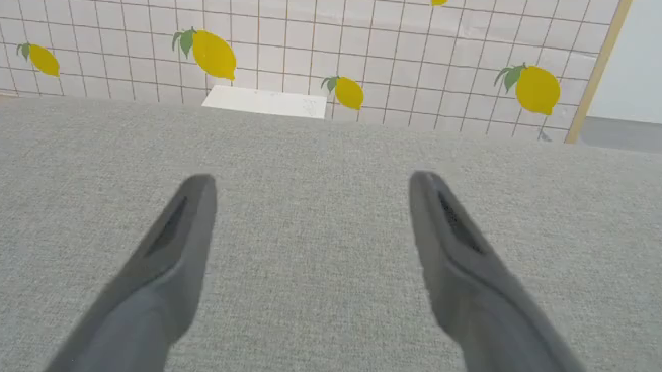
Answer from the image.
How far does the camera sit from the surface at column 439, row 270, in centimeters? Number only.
9.0
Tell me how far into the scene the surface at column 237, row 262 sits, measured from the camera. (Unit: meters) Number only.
0.255
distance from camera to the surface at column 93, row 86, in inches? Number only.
36.1
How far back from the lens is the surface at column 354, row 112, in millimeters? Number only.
925
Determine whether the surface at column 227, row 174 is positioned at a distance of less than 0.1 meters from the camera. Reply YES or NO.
NO
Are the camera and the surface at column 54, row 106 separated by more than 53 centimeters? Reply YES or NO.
NO
